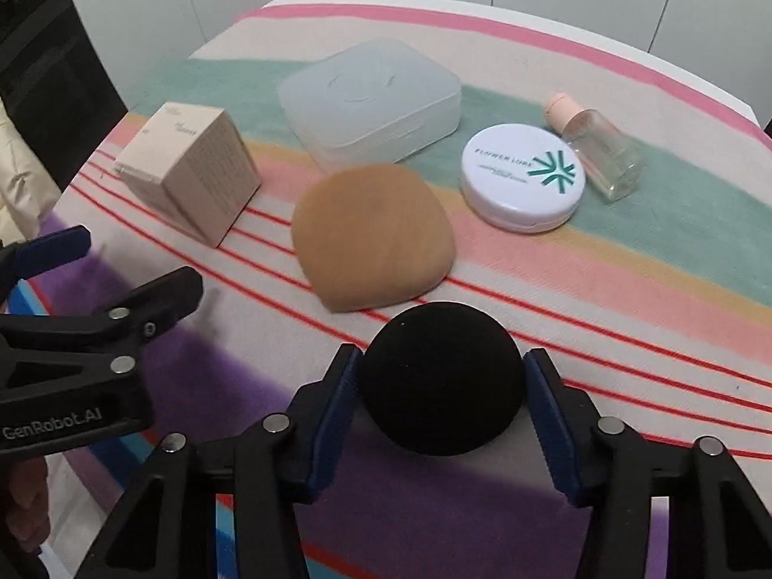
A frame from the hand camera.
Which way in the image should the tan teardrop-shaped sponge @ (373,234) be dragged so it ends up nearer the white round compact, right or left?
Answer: right
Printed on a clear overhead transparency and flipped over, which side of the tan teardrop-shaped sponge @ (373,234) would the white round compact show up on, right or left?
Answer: left
